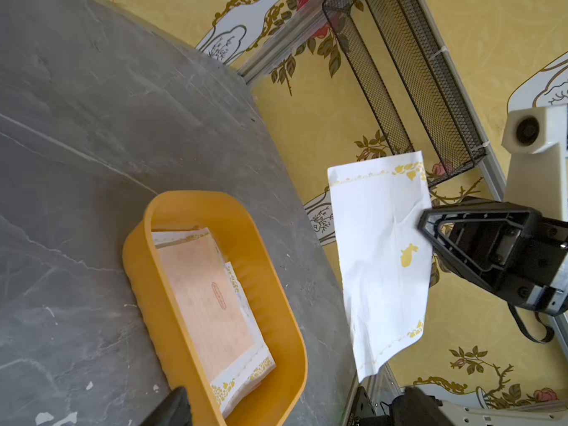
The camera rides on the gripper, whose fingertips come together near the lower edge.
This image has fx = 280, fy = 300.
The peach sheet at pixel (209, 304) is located 0.245 m from the end effector's fingertips.
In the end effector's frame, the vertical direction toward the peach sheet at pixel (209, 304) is down.
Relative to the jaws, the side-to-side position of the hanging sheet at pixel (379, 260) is 0.061 m right.
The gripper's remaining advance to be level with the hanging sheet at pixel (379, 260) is 0.107 m.
